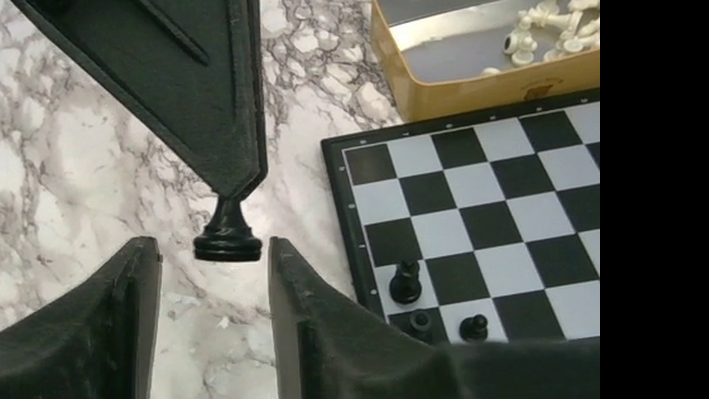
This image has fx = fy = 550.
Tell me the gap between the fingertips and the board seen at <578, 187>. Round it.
31 centimeters.
